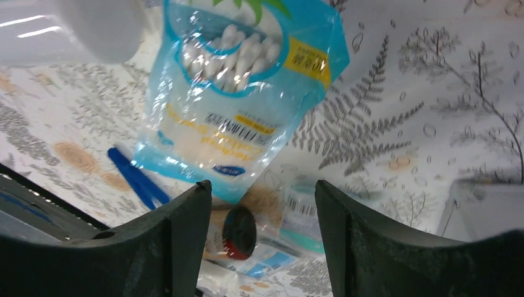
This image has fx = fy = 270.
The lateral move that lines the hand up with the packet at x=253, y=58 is 0.2 inches left.
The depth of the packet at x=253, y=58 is 5.0 inches.
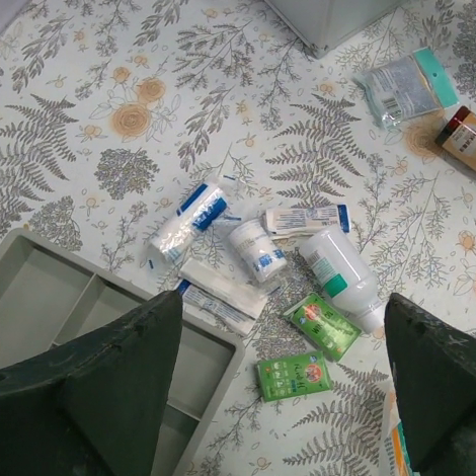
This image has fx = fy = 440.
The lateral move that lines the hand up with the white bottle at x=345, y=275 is 2.1 inches right.
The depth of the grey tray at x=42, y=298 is 15.8 inches.
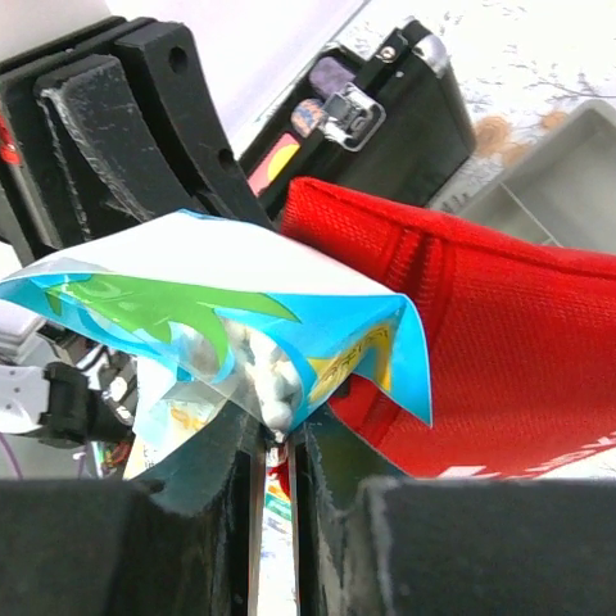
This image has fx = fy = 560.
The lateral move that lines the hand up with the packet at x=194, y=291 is 0.6 inches left.
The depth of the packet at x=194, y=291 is 3.9 inches.
